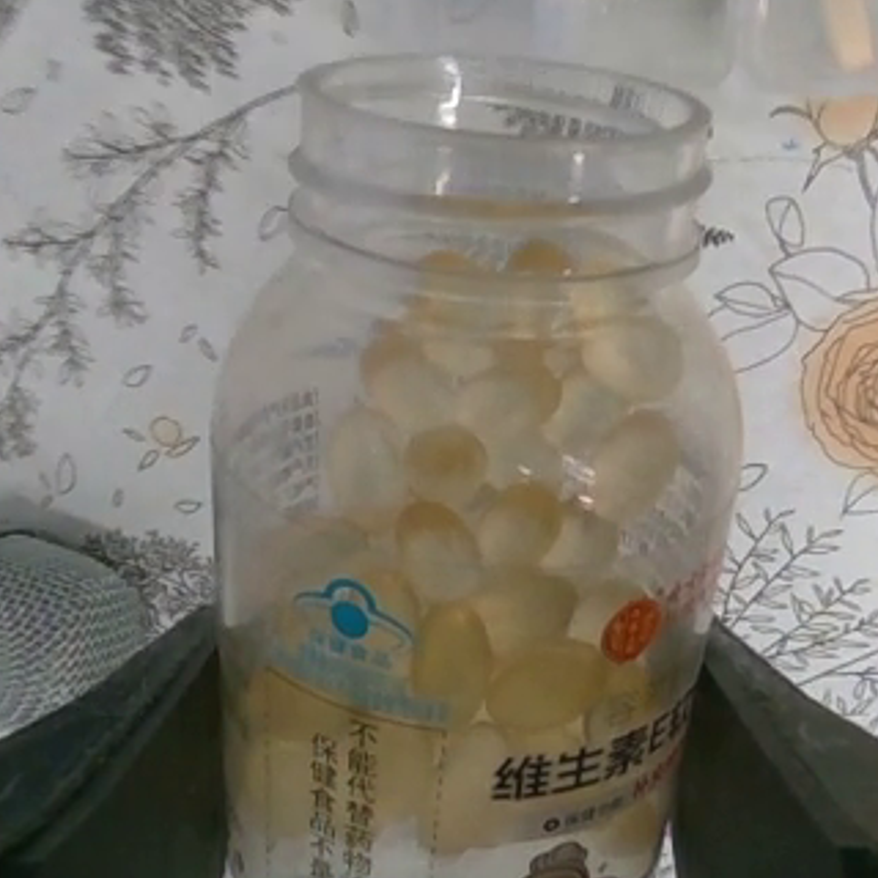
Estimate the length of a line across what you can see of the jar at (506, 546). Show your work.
True size ≈ 4.7 cm
Opposite edges: (218, 546), (722, 546)
Size in the image = 722 - 218 = 504 px
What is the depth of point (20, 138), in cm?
24.5
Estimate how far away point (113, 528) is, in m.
0.287
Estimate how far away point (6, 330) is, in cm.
26.9
